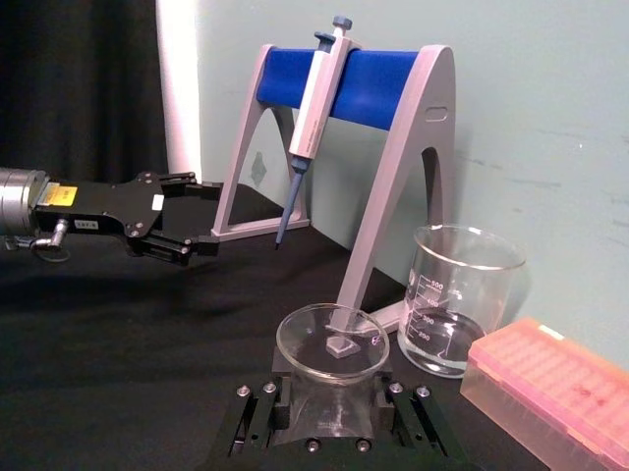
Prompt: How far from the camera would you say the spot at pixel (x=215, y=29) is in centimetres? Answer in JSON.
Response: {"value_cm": 87.1}

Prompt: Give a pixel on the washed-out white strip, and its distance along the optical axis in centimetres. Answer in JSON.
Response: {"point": [176, 89], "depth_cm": 98.8}

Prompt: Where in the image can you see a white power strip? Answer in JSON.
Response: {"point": null}

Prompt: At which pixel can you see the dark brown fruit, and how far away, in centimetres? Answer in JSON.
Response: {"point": null, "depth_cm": null}

